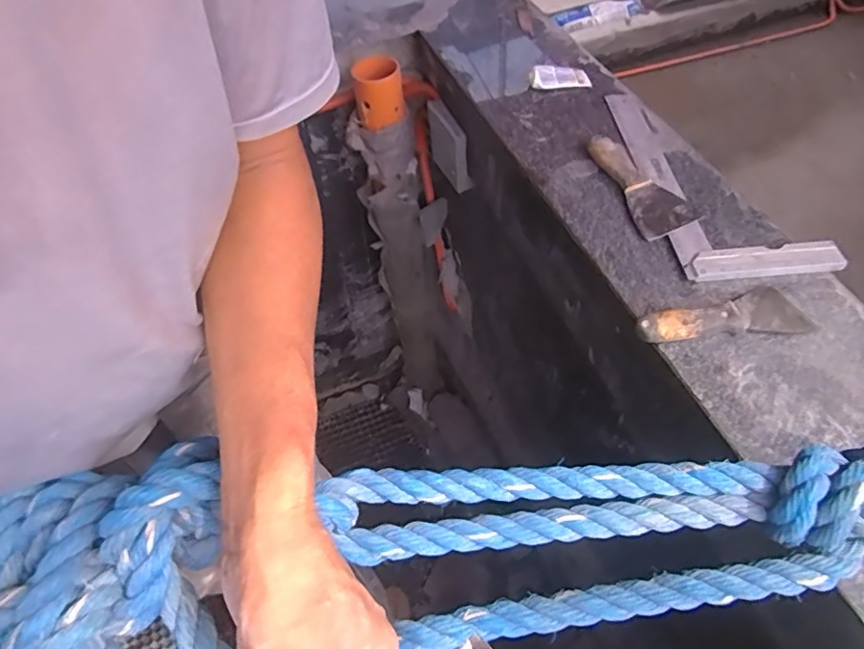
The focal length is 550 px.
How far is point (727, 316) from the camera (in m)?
0.538
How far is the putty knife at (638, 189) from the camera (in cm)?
66.7
